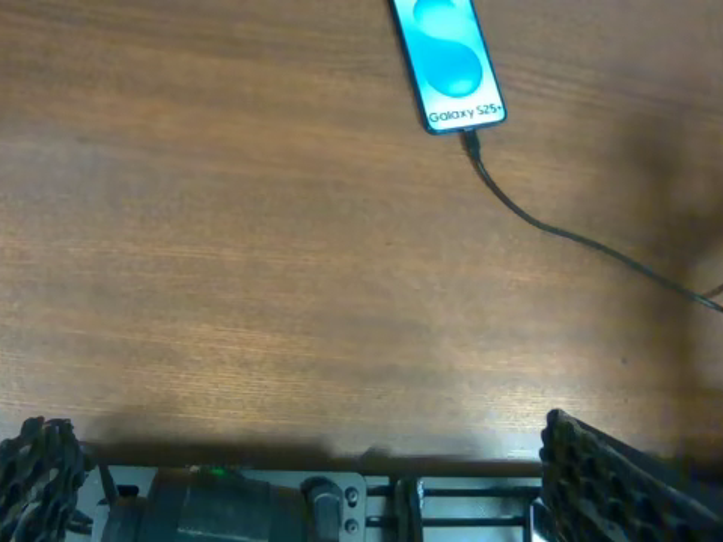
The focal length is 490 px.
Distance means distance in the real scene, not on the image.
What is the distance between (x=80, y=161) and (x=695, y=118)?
55.8cm

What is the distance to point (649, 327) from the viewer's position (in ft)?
1.457

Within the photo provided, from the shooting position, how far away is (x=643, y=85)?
49.4 centimetres

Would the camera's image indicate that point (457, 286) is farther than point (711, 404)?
No

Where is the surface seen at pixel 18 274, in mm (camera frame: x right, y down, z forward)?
(-239, 3, 319)

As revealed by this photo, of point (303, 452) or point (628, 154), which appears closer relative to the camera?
point (303, 452)

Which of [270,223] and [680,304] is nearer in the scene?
[270,223]

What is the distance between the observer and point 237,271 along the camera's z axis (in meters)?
0.359

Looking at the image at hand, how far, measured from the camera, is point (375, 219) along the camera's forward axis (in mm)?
396

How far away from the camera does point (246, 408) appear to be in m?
0.343

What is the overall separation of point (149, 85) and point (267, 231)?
0.148m

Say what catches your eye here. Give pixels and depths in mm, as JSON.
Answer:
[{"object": "phone", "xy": [445, 60], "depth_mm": 430}, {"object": "charger", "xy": [586, 240], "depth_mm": 444}]

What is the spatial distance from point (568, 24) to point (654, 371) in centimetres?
32.8

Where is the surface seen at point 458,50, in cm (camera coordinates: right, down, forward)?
(8.4, -19.2, 43.5)

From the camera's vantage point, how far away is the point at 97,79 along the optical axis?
1.171 feet

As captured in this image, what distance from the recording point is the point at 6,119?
1.097 ft

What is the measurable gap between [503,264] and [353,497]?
220 millimetres

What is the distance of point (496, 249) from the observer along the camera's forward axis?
0.419 metres
